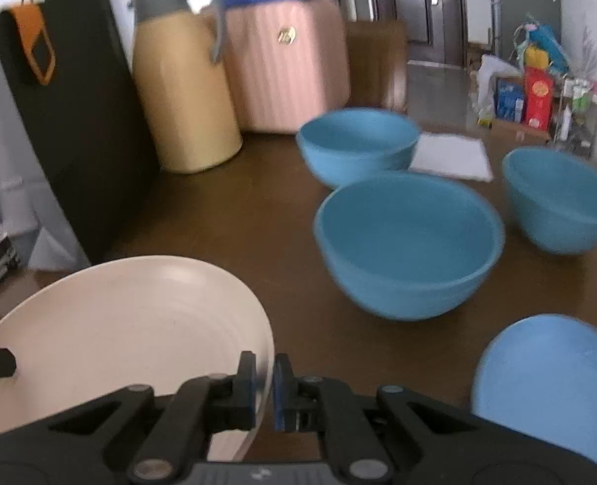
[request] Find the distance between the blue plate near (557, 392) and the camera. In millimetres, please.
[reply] 212 mm.
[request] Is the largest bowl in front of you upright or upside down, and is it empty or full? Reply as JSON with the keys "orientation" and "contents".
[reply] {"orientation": "upright", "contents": "empty"}
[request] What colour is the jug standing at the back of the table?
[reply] The jug is yellowish tan.
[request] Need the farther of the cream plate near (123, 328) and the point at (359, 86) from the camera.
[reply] The point at (359, 86).
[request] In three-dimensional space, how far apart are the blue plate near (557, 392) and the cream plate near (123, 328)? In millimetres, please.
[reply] 312 mm.
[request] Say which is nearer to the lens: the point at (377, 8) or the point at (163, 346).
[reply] The point at (163, 346).
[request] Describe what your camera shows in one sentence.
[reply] A black gripper is at the edge of a pale plate on a brown table, with several bowls, another plate, a jug and other household items around it.
